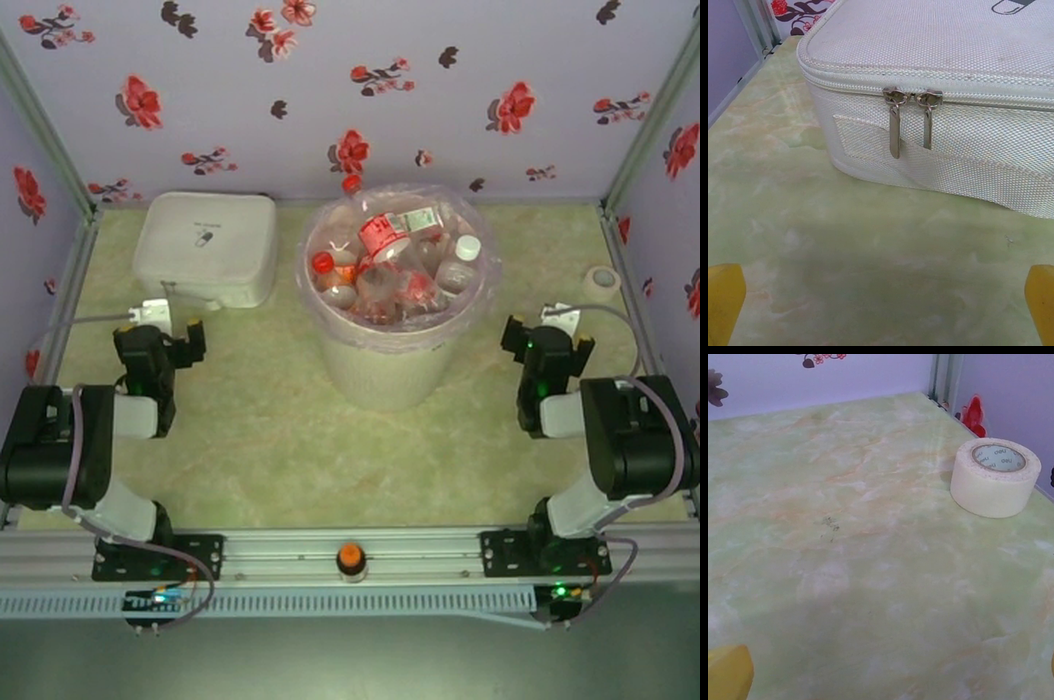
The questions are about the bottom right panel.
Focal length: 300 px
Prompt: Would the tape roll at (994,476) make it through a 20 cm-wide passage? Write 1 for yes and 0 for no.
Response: 1

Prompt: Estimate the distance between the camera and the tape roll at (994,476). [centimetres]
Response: 22.5

